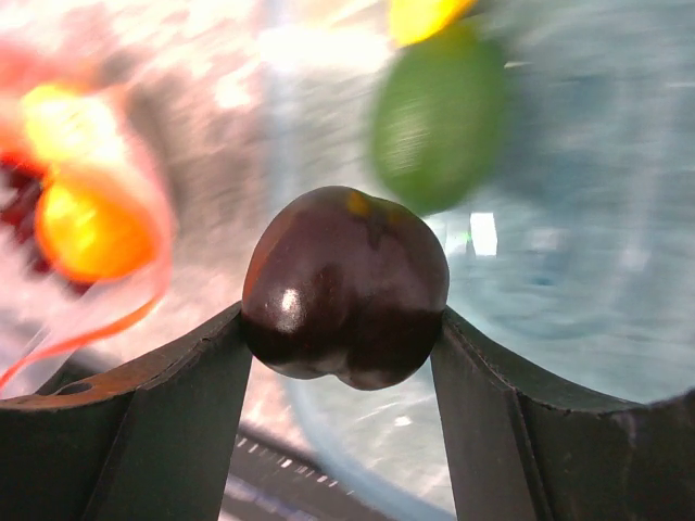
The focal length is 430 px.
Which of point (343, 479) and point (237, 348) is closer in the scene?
point (237, 348)

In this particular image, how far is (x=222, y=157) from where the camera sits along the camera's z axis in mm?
312

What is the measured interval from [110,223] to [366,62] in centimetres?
17.2

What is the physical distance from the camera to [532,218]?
0.232 m

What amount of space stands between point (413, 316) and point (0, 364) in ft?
2.278

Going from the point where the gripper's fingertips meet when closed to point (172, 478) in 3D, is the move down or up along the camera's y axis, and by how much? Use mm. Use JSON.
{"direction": "down", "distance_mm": 25}

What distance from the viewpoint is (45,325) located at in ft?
1.699

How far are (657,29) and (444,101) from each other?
0.100m

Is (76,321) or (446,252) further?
(76,321)

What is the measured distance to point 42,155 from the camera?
281 millimetres

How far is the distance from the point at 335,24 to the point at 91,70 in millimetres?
222

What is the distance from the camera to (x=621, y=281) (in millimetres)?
223

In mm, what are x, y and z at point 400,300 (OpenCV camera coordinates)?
(12, 11, 117)

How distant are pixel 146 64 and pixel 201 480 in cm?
31.4

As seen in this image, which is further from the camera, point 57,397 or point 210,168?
point 210,168

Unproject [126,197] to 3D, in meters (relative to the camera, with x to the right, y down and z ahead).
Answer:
(-0.132, -0.035, 0.244)

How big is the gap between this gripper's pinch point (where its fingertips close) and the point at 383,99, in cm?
9.9

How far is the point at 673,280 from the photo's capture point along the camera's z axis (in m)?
0.212

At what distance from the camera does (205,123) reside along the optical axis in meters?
0.308

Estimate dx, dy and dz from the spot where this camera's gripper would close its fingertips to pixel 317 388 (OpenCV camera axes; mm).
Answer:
(-26, 88, 199)

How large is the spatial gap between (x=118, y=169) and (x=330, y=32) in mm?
149

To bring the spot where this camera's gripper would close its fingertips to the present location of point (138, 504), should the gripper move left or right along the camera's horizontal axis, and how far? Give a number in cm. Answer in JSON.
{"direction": "left", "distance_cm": 3.3}

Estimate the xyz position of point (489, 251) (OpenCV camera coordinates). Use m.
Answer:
(0.078, -0.004, 0.248)

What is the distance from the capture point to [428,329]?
4.90 inches

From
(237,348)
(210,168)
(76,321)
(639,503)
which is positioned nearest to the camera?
(639,503)

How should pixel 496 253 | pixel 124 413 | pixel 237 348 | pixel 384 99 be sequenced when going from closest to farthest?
pixel 124 413, pixel 237 348, pixel 384 99, pixel 496 253

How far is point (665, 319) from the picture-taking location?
0.721ft
